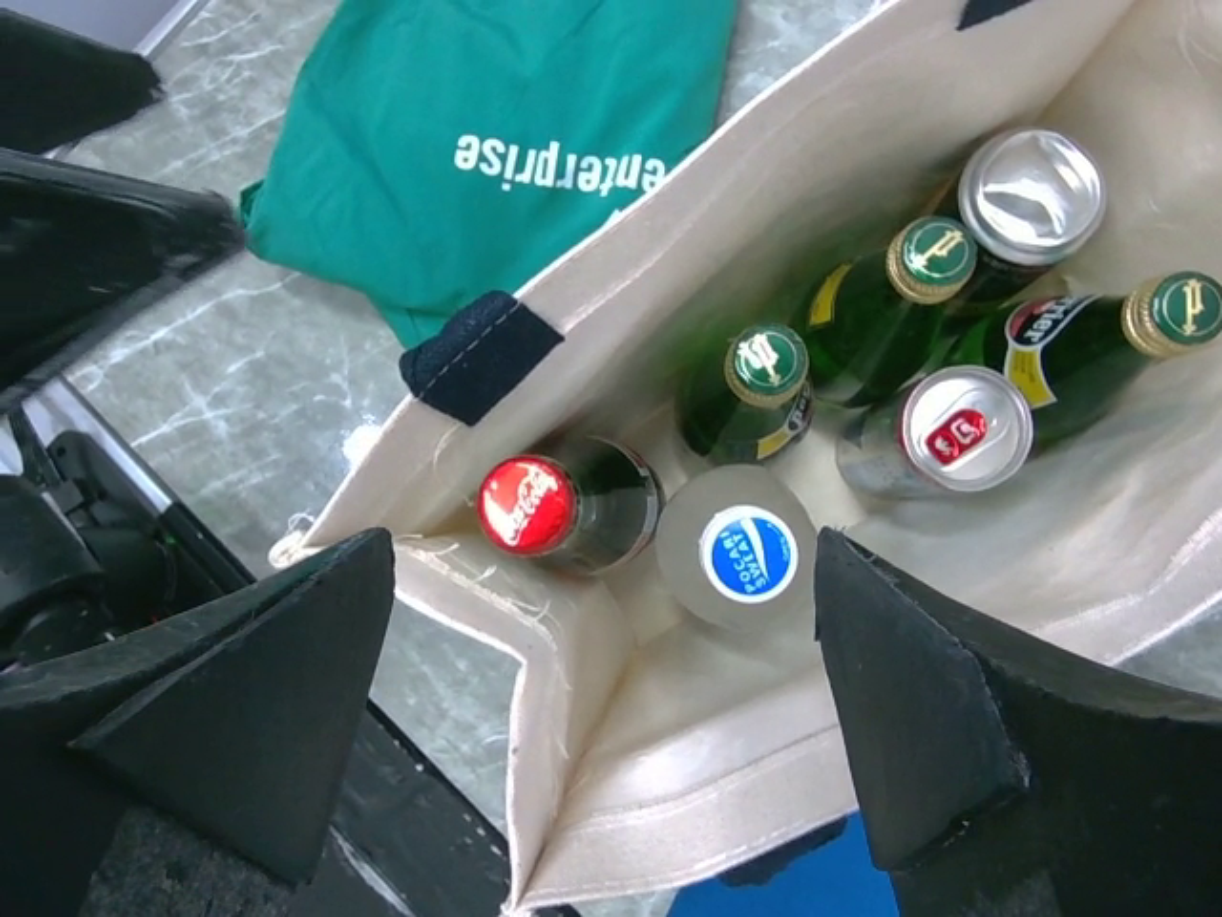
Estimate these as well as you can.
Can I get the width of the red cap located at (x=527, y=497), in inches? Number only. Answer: 1.1
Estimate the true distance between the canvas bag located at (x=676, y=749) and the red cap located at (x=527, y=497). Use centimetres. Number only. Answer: 9.6
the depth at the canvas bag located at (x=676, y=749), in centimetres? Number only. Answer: 23.4
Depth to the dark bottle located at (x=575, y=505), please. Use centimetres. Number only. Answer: 20.7
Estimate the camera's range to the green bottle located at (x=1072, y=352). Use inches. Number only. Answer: 11.8
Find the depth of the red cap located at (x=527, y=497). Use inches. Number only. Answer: 8.0
